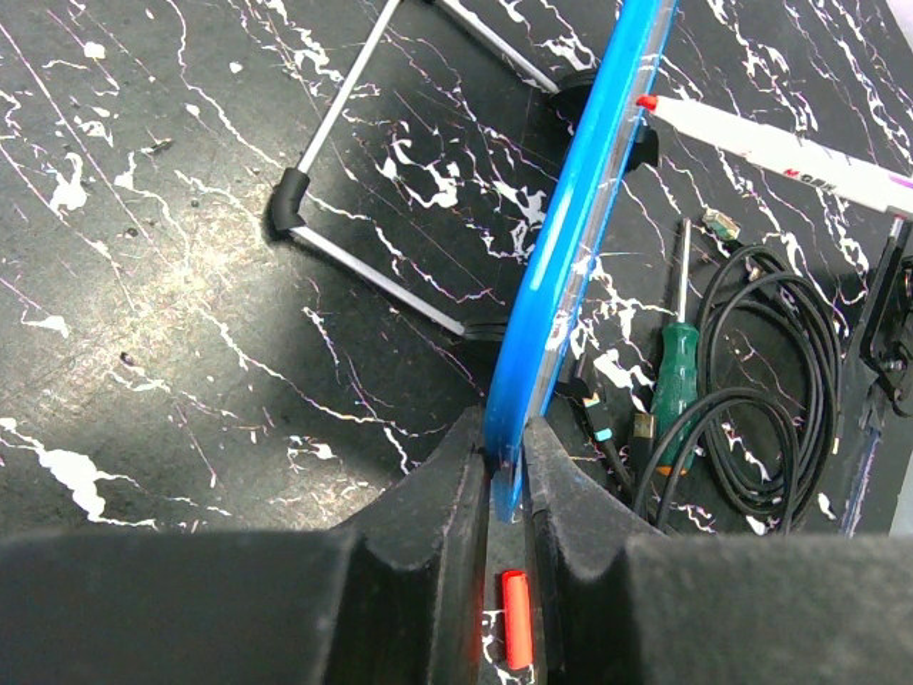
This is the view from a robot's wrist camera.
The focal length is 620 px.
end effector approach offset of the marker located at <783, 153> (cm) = 6
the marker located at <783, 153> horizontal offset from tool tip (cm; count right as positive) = +7
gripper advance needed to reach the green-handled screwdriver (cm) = 14
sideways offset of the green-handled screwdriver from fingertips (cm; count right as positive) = +10
